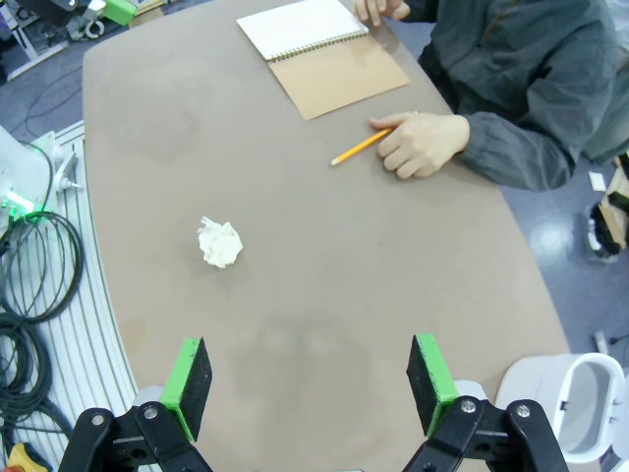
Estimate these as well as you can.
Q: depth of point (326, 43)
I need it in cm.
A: 56.9 cm
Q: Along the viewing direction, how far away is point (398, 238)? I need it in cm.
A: 47.5 cm
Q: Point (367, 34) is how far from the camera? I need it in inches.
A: 23.0 in
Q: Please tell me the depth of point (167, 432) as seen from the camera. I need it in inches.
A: 3.2 in
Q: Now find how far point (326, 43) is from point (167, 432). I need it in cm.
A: 64.0 cm
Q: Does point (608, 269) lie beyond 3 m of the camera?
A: no
